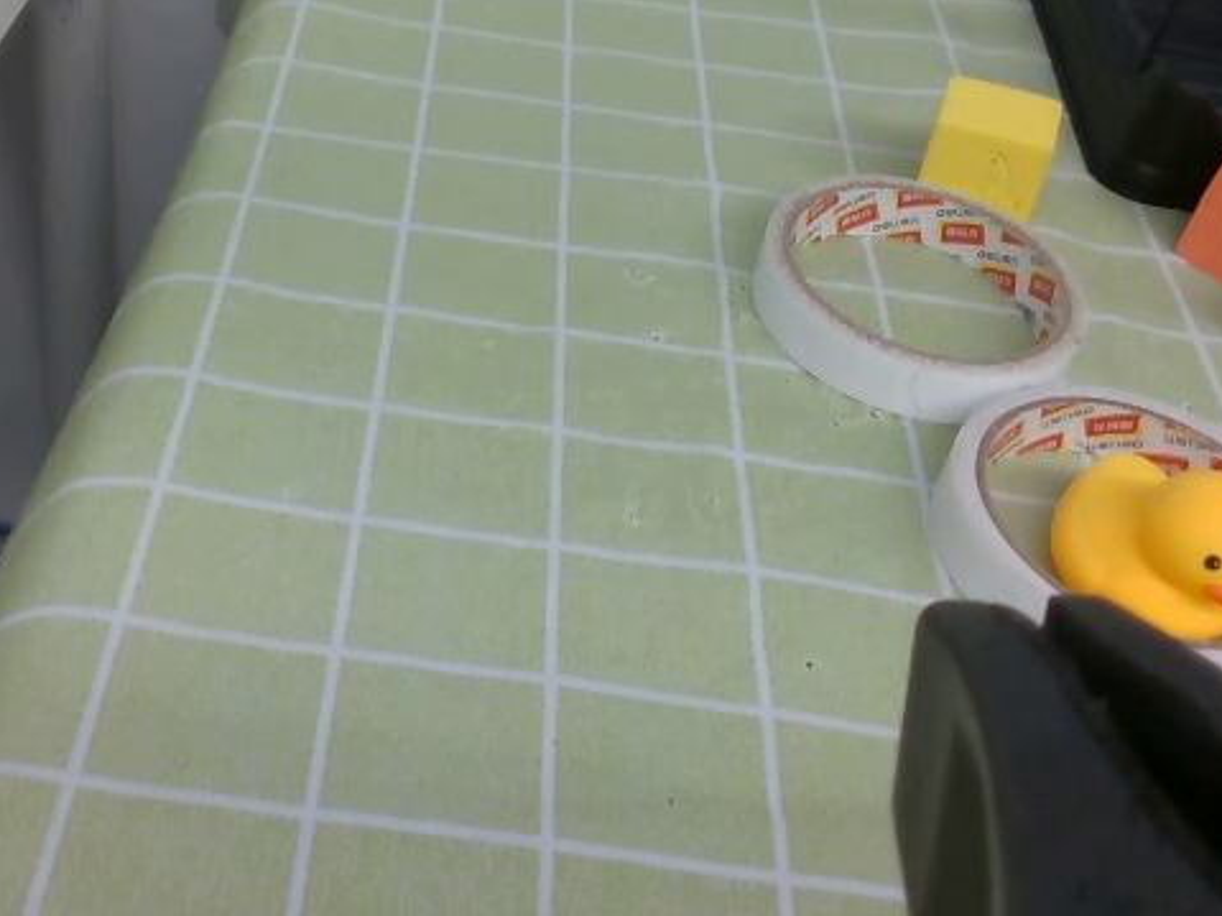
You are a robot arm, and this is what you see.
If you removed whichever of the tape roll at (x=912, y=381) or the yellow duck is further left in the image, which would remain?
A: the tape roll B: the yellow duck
B: the yellow duck

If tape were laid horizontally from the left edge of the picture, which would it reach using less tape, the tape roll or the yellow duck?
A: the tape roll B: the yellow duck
A: the tape roll

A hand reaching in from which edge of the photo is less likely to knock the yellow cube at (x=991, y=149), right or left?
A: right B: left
B: left

